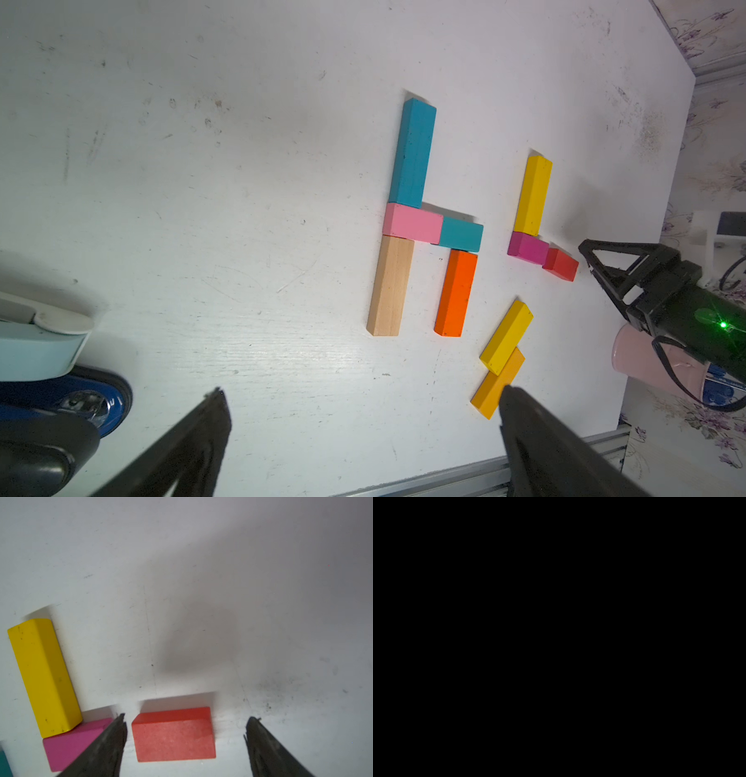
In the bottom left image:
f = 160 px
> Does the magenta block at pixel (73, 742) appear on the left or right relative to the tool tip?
Going by the photo, left.
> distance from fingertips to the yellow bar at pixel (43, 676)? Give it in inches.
The gap is 4.9 in.
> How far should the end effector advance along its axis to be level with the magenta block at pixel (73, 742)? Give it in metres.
Something like 0.016 m.
